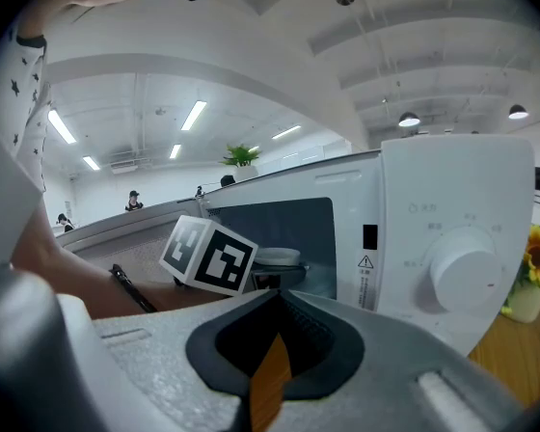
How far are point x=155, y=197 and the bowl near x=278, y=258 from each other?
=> about 18.4 feet
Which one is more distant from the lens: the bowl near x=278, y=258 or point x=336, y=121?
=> point x=336, y=121
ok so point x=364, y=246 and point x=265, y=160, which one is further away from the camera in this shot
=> point x=265, y=160
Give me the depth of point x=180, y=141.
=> about 13.0 feet
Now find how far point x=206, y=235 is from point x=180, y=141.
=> about 17.3 feet
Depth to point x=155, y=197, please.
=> about 14.0 feet
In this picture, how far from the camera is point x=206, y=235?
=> about 0.4 feet
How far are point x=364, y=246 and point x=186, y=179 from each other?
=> about 19.1 feet
